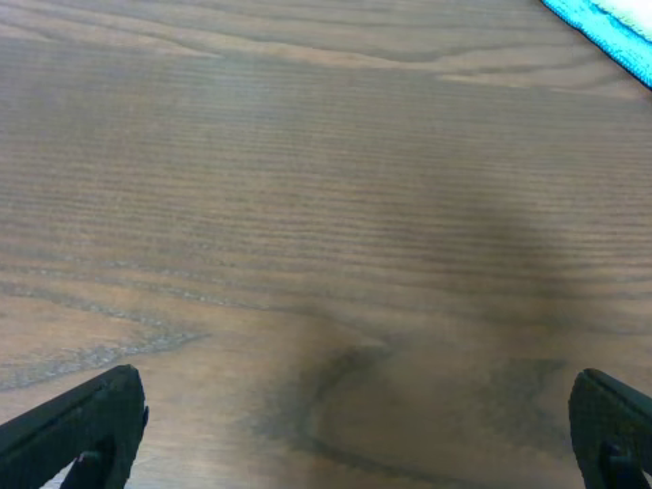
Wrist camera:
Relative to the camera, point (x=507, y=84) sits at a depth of 28 centimetres.
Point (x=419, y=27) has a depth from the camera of 30 centimetres.
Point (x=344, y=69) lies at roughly 28 centimetres from the camera.
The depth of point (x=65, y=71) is 27 centimetres.
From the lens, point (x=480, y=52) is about 29 centimetres away.
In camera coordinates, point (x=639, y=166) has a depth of 24 centimetres.
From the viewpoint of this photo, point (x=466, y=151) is 25 centimetres away.
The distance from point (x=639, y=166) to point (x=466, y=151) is 10 centimetres.
